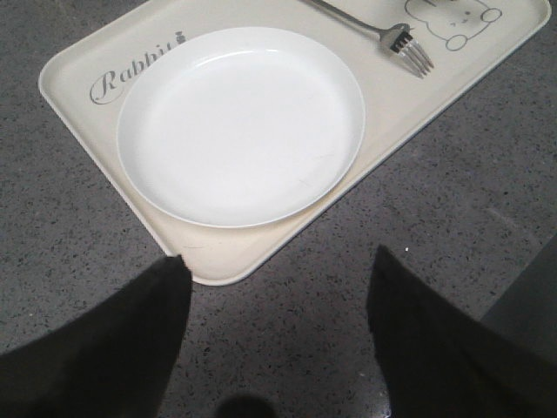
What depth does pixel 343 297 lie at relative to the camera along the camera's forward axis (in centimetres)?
26.7

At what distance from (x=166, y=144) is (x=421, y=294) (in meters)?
0.275

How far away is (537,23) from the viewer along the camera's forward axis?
0.364 metres

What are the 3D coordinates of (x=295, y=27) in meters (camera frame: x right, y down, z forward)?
(0.015, -0.147, 0.389)

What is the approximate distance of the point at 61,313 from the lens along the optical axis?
27.7cm

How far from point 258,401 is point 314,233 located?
0.351ft

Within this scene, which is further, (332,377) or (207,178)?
(207,178)

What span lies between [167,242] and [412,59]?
0.794ft

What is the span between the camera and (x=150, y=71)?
347mm

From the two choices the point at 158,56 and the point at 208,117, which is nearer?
the point at 208,117

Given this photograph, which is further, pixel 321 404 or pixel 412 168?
pixel 412 168

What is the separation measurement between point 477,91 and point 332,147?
0.126 meters

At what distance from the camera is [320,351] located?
253 mm

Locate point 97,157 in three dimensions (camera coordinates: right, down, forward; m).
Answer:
(-0.138, -0.025, 0.326)

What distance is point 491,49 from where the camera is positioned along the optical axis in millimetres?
356

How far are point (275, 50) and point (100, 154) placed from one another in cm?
16.6

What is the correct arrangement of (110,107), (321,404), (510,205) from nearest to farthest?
(321,404)
(510,205)
(110,107)

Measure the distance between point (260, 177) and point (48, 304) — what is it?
163 millimetres

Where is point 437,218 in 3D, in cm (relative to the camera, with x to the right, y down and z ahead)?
(10.6, 1.9, 28.8)

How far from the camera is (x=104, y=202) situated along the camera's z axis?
1.034 feet

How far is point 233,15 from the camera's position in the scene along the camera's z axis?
40.4 centimetres

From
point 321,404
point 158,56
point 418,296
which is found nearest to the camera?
point 418,296

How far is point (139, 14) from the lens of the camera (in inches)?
15.97
